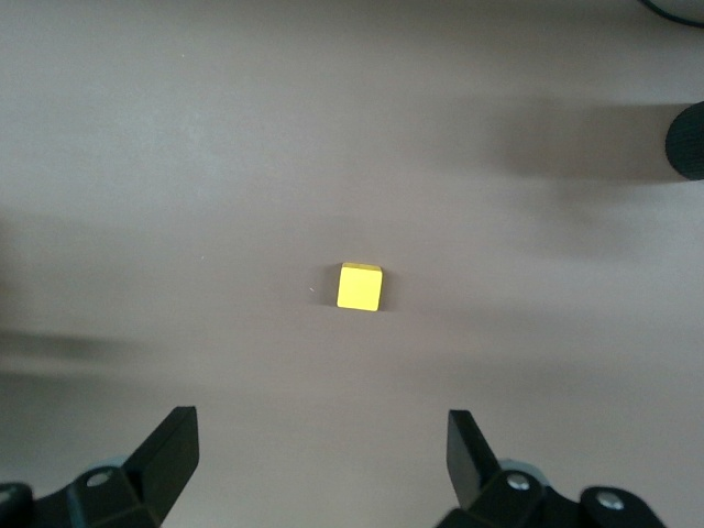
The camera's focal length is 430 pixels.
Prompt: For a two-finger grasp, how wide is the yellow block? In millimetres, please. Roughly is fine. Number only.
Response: 47

